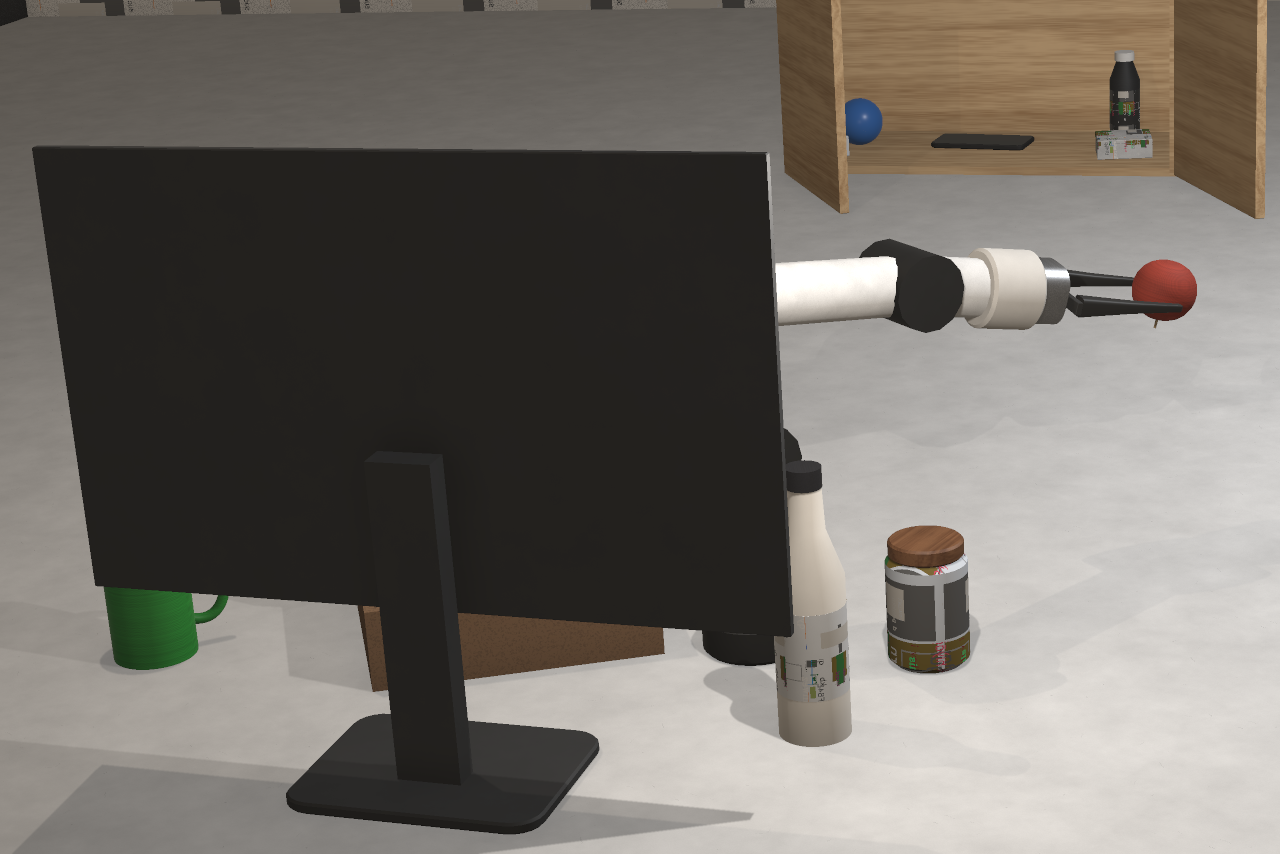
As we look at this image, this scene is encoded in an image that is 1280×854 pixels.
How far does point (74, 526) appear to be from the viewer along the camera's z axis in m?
2.692

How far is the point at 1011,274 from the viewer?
90.56 inches

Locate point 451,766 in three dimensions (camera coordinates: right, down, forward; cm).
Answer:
(-14.9, 26.9, 202.9)

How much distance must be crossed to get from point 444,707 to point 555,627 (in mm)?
254

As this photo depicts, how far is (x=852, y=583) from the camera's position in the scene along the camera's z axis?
7.879 feet

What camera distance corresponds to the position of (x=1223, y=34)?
11.743 ft

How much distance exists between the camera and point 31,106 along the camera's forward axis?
4.979 m

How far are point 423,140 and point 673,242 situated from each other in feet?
8.652

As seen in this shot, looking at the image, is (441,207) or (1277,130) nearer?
(441,207)

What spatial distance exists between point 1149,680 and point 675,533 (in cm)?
48.2

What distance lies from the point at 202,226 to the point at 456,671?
39.9 cm

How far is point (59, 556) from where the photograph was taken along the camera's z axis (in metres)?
2.610

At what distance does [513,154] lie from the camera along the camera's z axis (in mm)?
1869

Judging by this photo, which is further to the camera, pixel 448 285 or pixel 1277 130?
pixel 1277 130

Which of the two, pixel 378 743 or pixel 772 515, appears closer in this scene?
pixel 772 515

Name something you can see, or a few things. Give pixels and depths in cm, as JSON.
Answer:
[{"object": "bottle", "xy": [817, 623], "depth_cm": 204.3}, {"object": "jar", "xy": [927, 599], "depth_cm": 217.0}]

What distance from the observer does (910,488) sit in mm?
2633

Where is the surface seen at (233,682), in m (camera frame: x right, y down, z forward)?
(-0.362, 0.227, 2.279)
